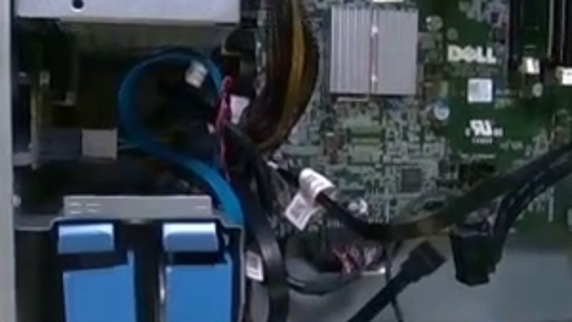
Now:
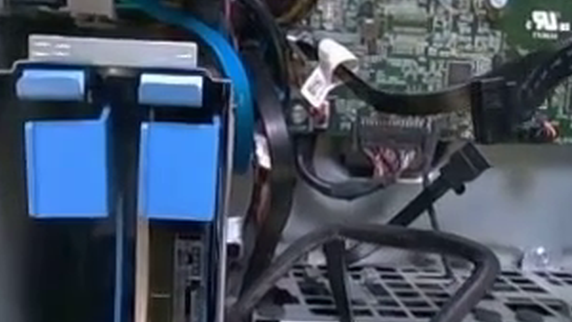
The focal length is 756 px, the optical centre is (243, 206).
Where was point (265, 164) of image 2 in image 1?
[256, 278]
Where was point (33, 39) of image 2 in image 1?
[68, 199]
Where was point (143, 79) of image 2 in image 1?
[166, 229]
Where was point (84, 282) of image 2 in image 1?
out of view
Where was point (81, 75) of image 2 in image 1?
[110, 228]
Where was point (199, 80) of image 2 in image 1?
[213, 227]
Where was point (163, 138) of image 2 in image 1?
[184, 279]
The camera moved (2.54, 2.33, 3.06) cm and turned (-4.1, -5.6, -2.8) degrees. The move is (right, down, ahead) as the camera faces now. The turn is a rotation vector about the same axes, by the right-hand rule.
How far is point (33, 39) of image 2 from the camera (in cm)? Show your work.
In image 1: (68, 199)
Lens distortion: small
With the camera's turn undone = (68, 199) rotated by (4.1, 5.6, 2.8) degrees = (146, 139)
Shift in x = 146 − 33 = 113 px
Pixels from centre = 146 − 243 = -97 px
Depth = (focal length × move right − pixels from centre × move ahead) / shift = (756 × 2.54 − (-97) × 3.06) / 113 = (1920.24 − (-296.82)) / 113 = 2217.06 / 113 = 19.6 cm
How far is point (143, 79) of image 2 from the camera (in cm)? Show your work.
In image 1: (166, 229)
Lens distortion: small
With the camera's turn undone = (166, 229) rotated by (4.1, 5.6, 2.8) degrees = (240, 173)
Shift in x = 240 − 143 = 97 px
Pixels from centre = 240 − 243 = -3 px
Depth = (focal length × move right − pixels from centre × move ahead) / shift = (756 × 2.54 − (-3) × 3.06) / 97 = (1920.24 − (-9.18)) / 97 = 1929.42 / 97 = 19.9 cm
